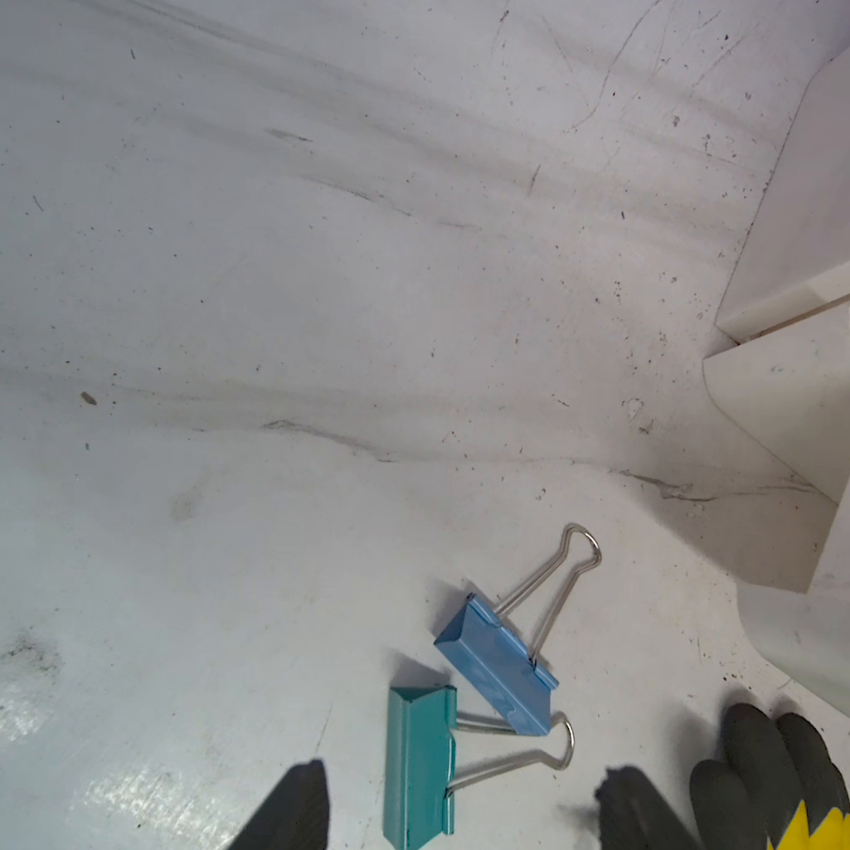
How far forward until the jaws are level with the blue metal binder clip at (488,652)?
100 millimeters in the pointing direction.
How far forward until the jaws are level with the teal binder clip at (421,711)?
85 millimeters in the pointing direction.
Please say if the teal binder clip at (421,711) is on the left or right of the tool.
Should be left.
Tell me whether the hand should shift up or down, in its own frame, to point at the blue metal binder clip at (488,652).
It's down in the gripper's frame.
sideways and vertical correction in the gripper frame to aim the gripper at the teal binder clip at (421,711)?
It's 19 millimeters left and 75 millimeters down in the gripper's frame.
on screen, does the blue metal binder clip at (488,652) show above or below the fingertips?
The blue metal binder clip at (488,652) appears above the fingertips in the 2D image.
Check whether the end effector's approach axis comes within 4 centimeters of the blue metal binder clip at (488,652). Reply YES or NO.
NO.
